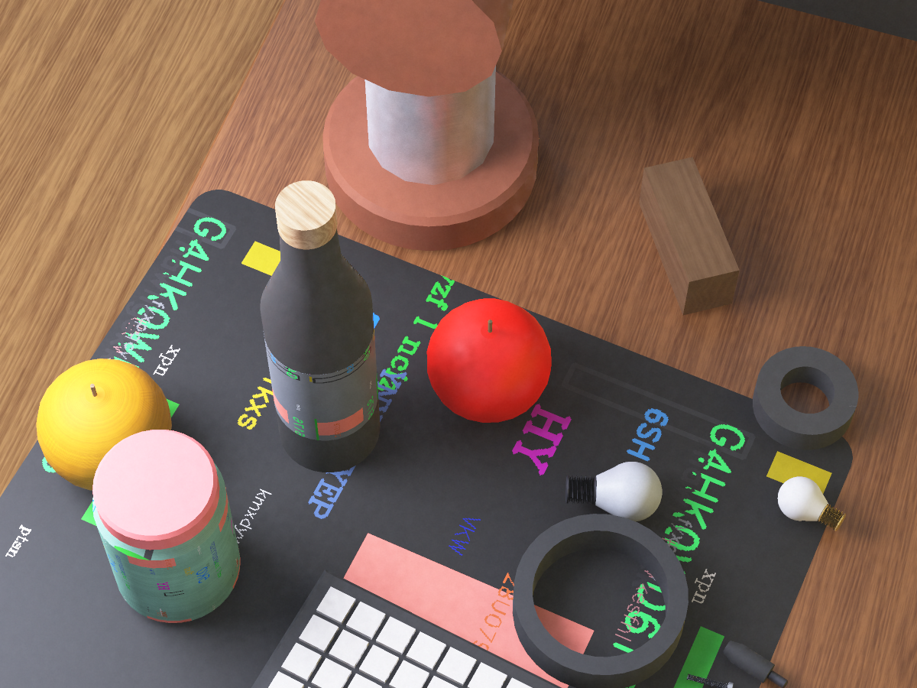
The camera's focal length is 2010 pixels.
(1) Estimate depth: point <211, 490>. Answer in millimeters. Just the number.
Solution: 1053
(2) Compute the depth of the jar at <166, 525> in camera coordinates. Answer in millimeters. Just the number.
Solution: 1042
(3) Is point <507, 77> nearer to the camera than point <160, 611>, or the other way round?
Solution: point <160, 611>
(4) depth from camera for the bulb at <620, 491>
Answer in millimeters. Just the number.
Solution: 1141
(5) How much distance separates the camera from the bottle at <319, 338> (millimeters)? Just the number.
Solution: 1056
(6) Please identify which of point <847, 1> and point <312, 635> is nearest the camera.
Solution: point <312, 635>
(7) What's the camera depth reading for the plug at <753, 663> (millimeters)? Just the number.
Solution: 1108
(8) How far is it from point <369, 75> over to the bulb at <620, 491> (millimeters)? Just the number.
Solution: 274
